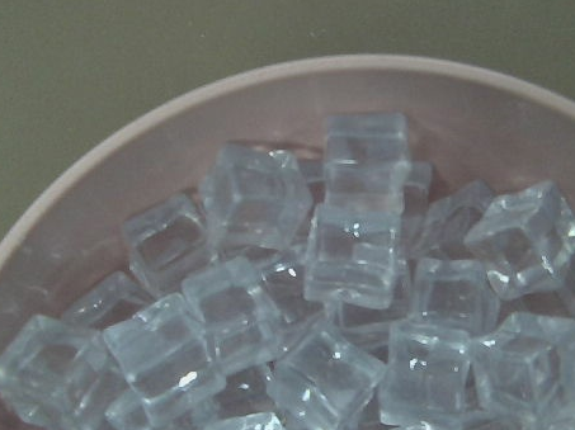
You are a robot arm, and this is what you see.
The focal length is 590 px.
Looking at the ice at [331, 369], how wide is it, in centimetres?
About 2.6 cm
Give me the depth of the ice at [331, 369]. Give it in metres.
About 0.165 m
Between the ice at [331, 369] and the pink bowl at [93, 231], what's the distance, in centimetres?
About 7.5 cm
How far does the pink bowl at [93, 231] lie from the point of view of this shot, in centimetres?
About 15.8 cm
